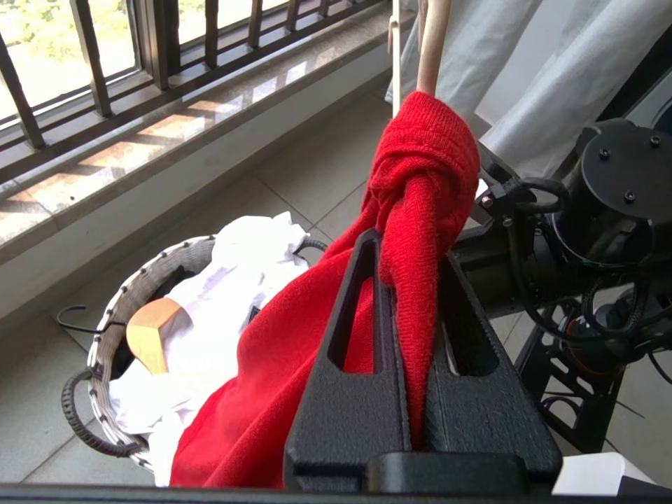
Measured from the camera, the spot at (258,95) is 43 in away.
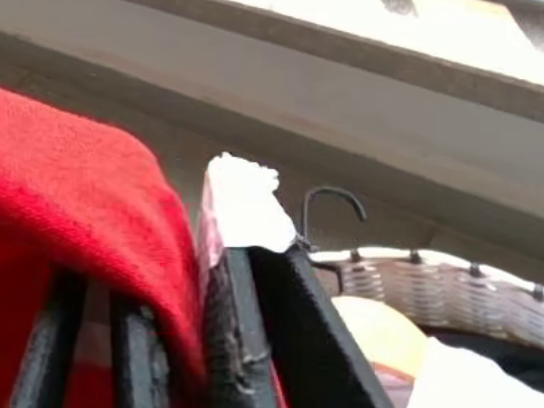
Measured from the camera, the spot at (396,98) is 34 in away.
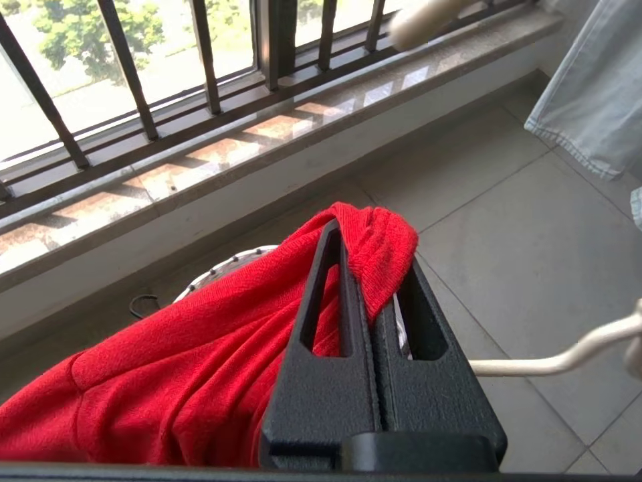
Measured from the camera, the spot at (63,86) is 27 in away.
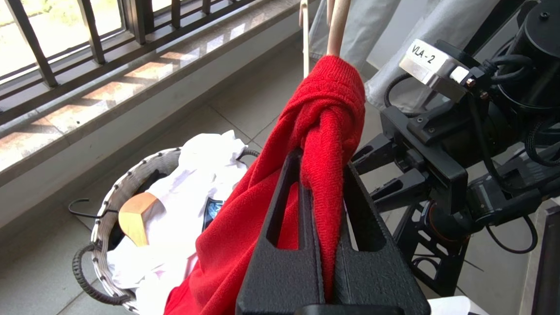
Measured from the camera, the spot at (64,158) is 33 in away.
